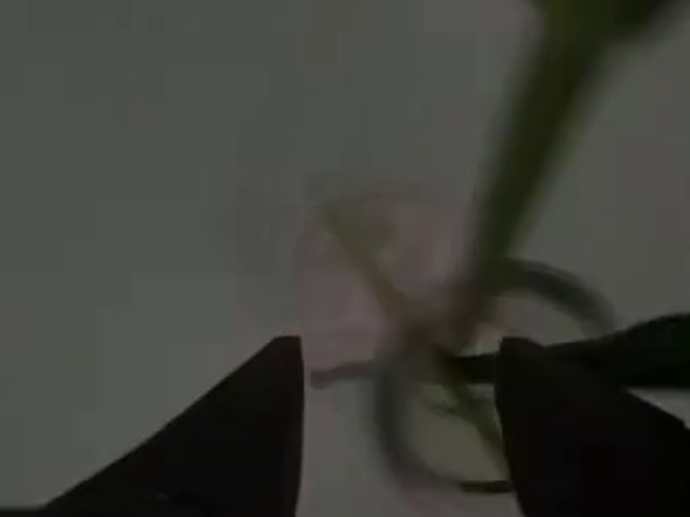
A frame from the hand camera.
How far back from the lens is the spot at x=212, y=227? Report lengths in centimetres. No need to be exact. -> 20 centimetres
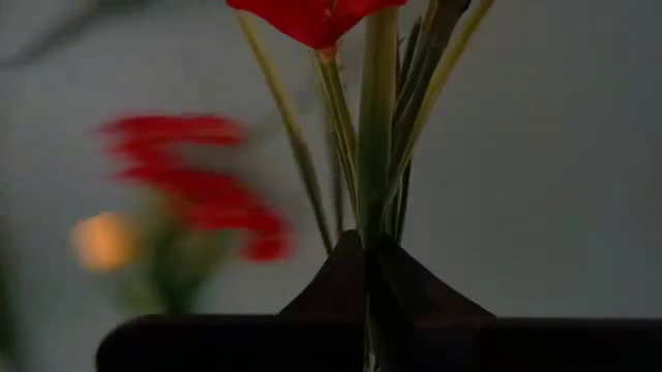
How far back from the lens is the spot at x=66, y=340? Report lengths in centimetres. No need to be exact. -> 36 centimetres
